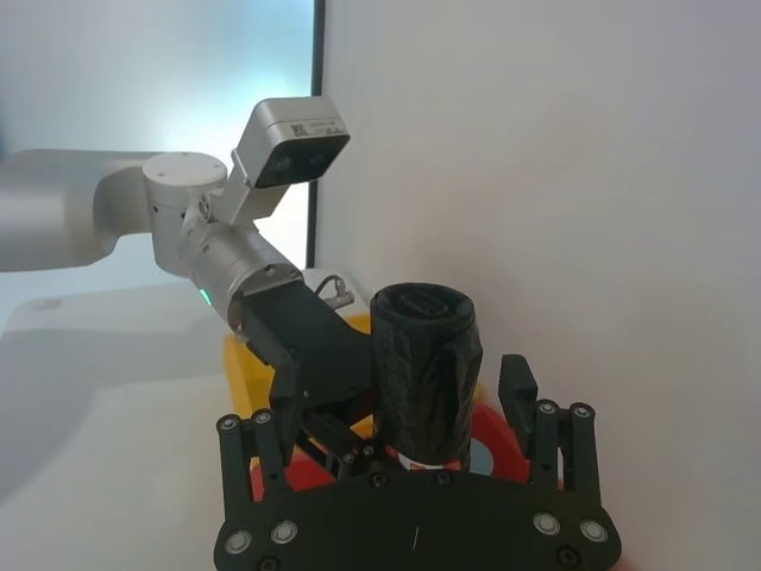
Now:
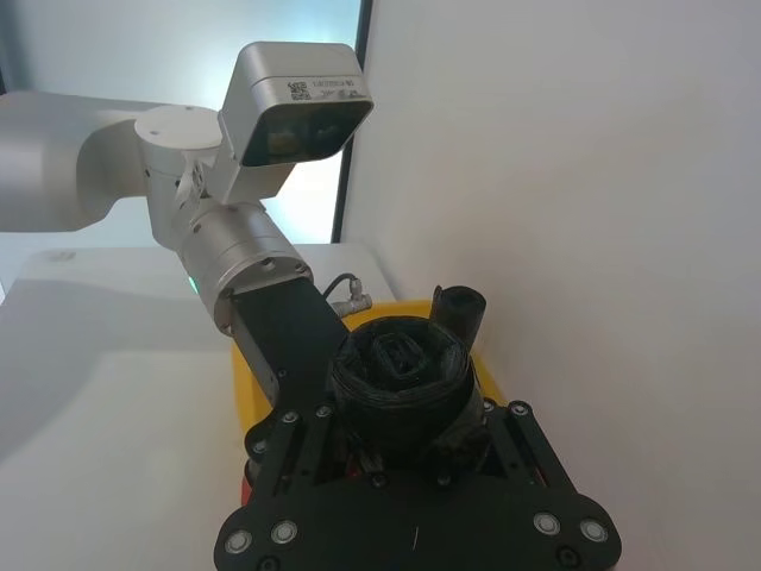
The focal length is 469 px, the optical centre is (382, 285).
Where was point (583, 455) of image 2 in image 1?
hidden
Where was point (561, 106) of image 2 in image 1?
[496, 124]
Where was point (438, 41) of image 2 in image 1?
[386, 77]
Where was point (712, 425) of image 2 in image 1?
[644, 366]
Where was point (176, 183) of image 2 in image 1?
[182, 215]
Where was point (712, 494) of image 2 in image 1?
[651, 423]
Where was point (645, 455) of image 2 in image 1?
[599, 404]
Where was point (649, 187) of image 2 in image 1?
[572, 182]
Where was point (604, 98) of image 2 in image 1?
[529, 114]
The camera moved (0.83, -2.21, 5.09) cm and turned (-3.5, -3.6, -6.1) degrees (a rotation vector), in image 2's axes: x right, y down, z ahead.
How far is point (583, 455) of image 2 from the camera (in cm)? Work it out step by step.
Match in image 1: hidden, so can't triangulate
Estimated depth ≈ 35.8 cm
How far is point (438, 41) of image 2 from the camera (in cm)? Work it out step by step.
Match in image 1: (386, 77)
Lens distortion: small
With the camera's turn undone = (386, 77) rotated by (3.5, 3.6, 6.1) degrees = (440, 44)
Parallax in y = 44 − 41 = 3 px, too small to triangulate
Estimated depth ≈ 55.6 cm
